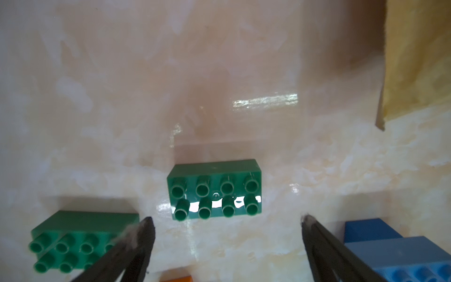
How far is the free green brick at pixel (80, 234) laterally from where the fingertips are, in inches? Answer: 4.1 inches to the left
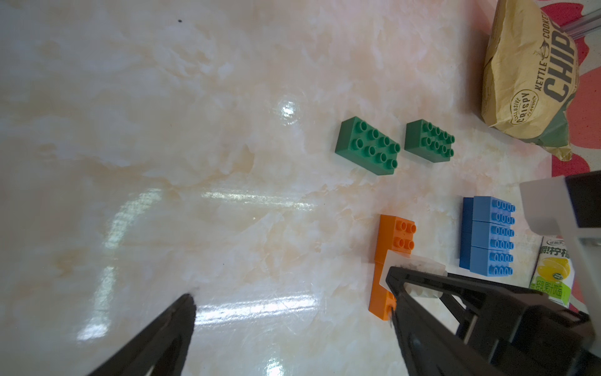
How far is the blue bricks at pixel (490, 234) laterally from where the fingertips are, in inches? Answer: 9.8 inches to the right
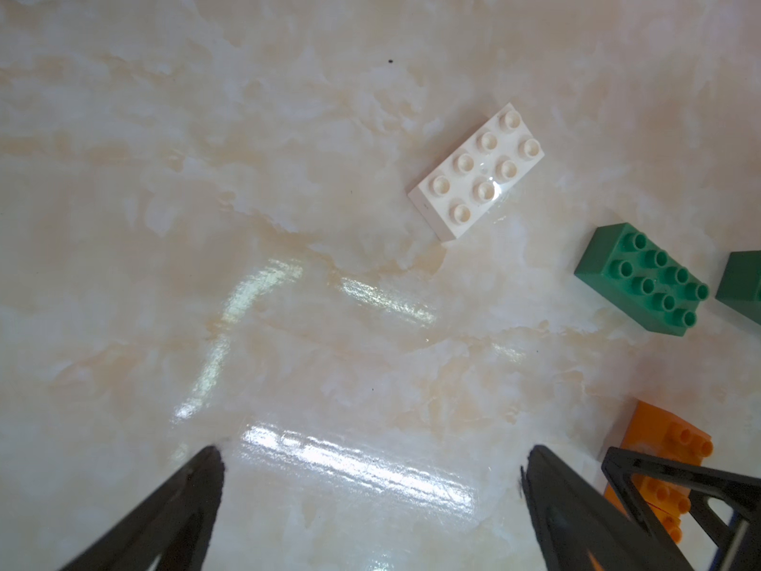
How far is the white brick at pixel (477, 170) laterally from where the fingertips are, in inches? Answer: 1.9 inches to the right
